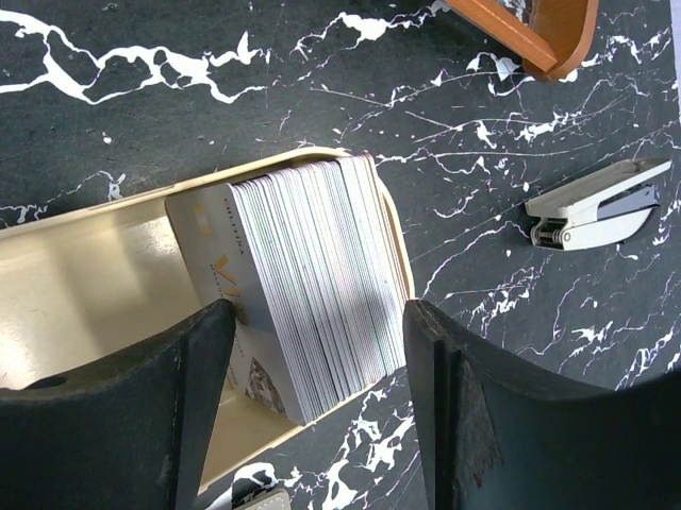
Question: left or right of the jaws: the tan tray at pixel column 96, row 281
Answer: Left.

